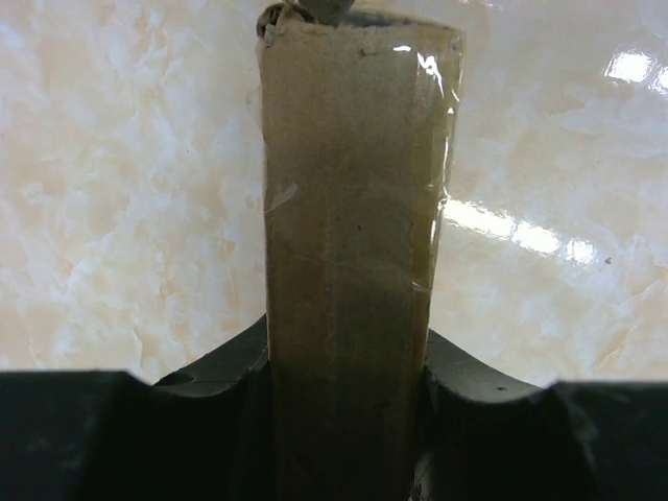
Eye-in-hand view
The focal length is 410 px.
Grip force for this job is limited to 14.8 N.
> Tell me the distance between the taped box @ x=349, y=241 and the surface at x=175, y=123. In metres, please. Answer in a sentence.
I get 0.17 meters.
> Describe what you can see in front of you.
A long, brown cardboard piece wrapped in shiny clear tape runs from near the top of the view down between two dark gripper fingers. Behind it is a glossy, cream-coloured marbled surface with bright reflections on the right.
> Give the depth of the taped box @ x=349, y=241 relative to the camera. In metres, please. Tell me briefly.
Estimated at 0.08 meters.
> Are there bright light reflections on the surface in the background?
Yes, bright reflections show on the glossy surface.
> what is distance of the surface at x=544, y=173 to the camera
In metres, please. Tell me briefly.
Roughly 0.19 meters from the viewpoint.
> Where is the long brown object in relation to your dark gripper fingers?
Between the two fingers
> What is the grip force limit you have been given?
14.8 N
